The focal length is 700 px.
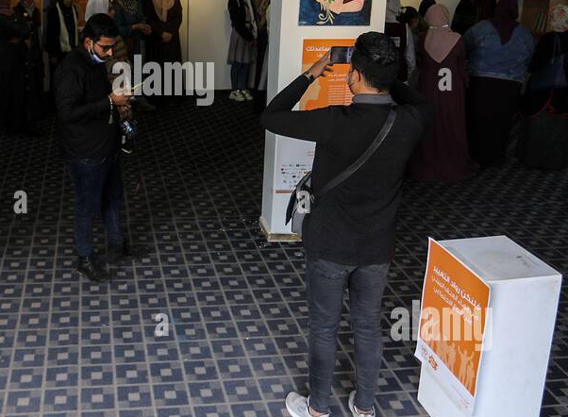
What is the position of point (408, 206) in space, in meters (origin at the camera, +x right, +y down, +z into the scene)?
(1.19, -0.05, 7.29)

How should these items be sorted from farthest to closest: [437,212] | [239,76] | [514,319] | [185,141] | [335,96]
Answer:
[239,76] > [185,141] > [437,212] > [335,96] > [514,319]

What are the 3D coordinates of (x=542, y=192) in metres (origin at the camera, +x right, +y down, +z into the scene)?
(2.67, -0.21, 7.97)

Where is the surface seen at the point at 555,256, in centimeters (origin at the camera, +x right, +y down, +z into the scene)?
(223, 36, 644)

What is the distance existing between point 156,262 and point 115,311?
2.66 ft

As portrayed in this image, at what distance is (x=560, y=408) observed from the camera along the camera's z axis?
4.41 metres

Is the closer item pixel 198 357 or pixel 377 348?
pixel 377 348

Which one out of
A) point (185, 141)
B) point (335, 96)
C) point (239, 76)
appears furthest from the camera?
point (239, 76)

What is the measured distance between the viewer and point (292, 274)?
5626 millimetres

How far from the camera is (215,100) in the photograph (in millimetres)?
10990

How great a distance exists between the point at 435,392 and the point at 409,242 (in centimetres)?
236

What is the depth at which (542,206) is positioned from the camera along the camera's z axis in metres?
7.58

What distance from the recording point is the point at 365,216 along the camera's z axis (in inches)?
134

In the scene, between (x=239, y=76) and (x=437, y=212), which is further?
(x=239, y=76)

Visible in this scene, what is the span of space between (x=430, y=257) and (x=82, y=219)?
8.17 ft

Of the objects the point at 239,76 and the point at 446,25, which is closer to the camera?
the point at 446,25

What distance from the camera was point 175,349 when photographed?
4543 millimetres

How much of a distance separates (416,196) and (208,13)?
5.25 meters

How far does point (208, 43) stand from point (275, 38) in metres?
5.84

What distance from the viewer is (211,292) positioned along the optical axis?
5.26 metres

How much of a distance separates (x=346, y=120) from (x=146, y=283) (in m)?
2.64

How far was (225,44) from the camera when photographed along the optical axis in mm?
11379

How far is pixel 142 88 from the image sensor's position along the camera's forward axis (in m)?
10.7
